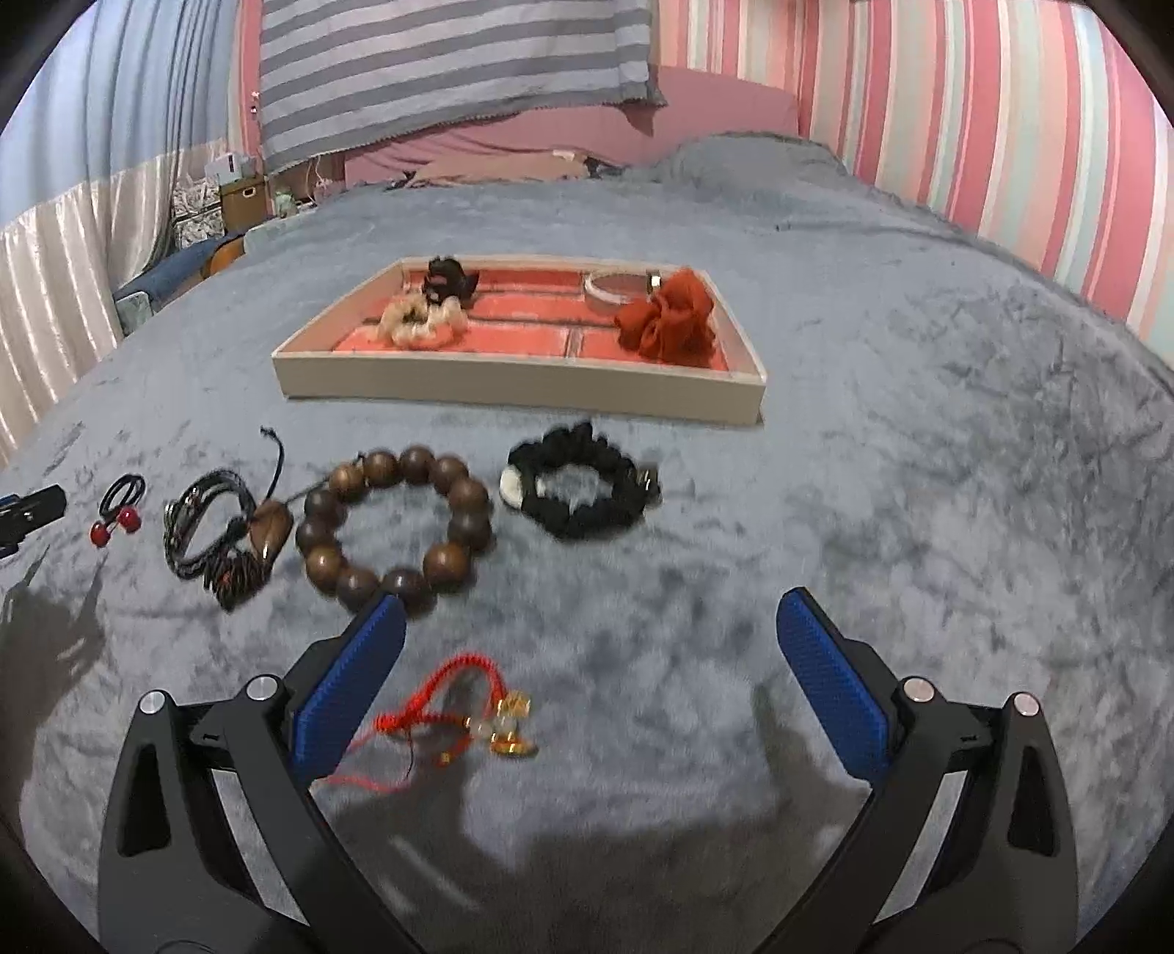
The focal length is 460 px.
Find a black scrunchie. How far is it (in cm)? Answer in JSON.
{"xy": [569, 445], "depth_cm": 22.7}
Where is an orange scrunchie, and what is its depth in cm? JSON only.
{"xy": [670, 329], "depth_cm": 30.5}
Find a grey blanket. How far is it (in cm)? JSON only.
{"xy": [955, 461], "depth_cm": 24.7}
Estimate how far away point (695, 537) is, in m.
0.204
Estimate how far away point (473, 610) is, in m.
0.169
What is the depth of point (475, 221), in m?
0.754
